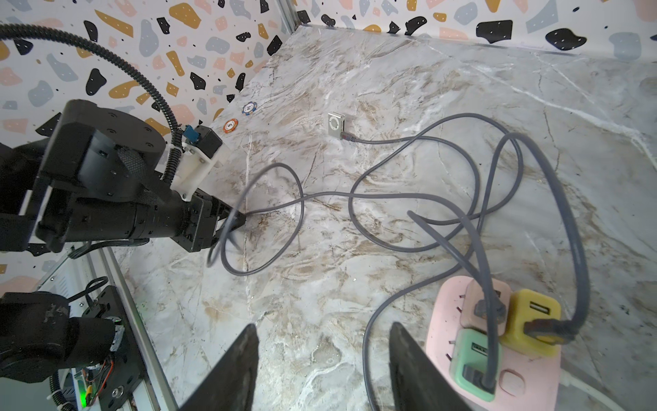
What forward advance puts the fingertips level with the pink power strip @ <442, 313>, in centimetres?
Around 9.9 centimetres
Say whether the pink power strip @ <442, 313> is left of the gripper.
No
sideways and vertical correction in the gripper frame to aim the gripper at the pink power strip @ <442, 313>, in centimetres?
11.7 centimetres to the right / 10.5 centimetres down
